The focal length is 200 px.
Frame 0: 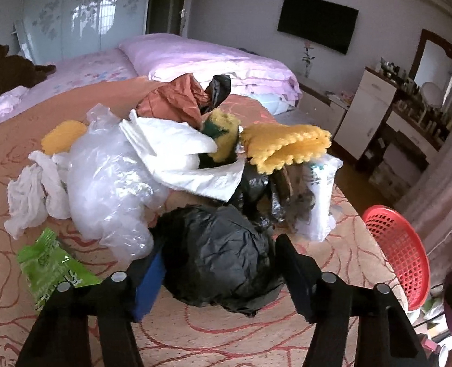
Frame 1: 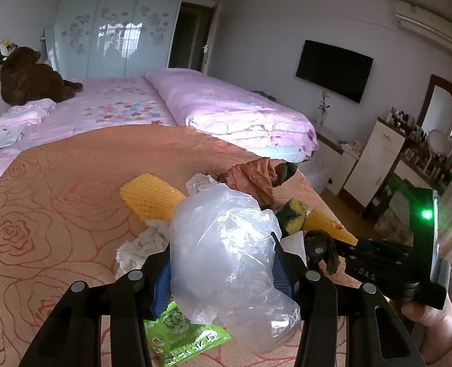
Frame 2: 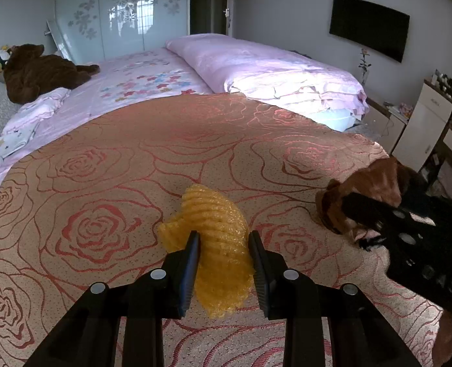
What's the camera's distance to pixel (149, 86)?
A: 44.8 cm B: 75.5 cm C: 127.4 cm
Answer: B
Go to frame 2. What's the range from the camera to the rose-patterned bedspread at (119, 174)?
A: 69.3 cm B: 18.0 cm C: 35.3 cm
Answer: B
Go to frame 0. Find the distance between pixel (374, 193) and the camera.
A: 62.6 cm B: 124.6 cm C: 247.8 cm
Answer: B
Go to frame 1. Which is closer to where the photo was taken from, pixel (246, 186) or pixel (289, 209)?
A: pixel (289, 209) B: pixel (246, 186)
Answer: A
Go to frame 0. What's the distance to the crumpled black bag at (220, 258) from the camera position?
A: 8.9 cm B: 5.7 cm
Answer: A
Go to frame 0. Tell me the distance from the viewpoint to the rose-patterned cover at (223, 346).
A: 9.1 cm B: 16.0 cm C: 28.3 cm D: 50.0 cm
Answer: A
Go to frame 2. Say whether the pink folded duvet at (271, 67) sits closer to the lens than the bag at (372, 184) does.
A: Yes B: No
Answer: B
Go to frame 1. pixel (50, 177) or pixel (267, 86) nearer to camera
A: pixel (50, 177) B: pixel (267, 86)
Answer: A
